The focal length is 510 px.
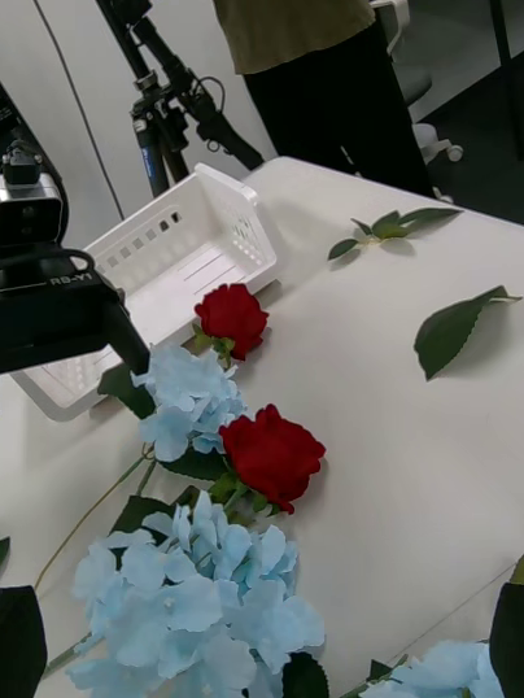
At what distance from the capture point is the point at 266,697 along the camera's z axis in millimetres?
286

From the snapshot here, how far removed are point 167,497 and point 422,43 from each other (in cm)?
248.1

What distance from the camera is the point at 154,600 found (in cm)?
28.5

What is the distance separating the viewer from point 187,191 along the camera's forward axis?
78.8cm

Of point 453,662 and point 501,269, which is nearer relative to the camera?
point 453,662

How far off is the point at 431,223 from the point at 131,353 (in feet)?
1.320

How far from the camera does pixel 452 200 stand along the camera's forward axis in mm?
1899

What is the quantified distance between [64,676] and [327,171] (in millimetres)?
764

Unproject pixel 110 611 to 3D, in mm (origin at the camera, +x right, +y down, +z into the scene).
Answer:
(-87, 151, 289)

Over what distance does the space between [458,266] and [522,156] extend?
1.692 meters

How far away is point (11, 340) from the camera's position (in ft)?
1.109

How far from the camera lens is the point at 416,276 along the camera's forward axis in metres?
0.540

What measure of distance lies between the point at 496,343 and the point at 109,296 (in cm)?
31.4

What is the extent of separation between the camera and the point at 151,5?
842mm

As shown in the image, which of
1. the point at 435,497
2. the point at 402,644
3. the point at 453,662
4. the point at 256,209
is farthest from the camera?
the point at 256,209

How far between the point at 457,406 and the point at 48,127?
2102mm

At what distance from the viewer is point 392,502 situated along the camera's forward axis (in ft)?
1.210

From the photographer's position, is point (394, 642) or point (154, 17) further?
point (154, 17)

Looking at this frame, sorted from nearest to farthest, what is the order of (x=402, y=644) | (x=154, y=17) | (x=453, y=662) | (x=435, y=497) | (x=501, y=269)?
(x=453, y=662)
(x=402, y=644)
(x=435, y=497)
(x=501, y=269)
(x=154, y=17)

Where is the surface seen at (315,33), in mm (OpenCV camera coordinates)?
(113, -667, 1068)

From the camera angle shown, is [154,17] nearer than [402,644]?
No

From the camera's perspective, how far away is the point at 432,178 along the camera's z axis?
2.085 metres

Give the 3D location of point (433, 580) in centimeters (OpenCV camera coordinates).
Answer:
(10.8, 14.5, 31.9)
